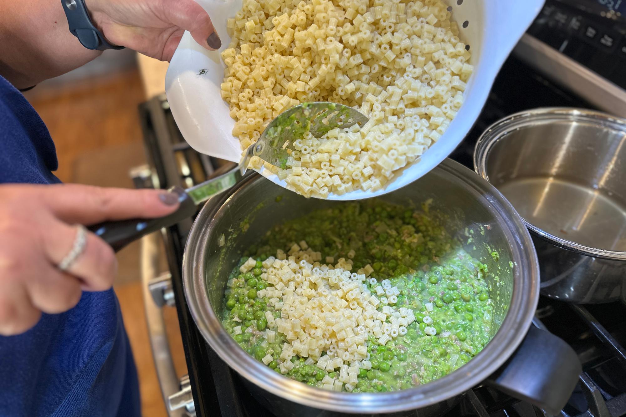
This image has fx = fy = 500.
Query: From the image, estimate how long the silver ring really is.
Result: 24 millimeters
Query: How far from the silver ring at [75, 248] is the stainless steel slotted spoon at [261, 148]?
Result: 169 millimeters
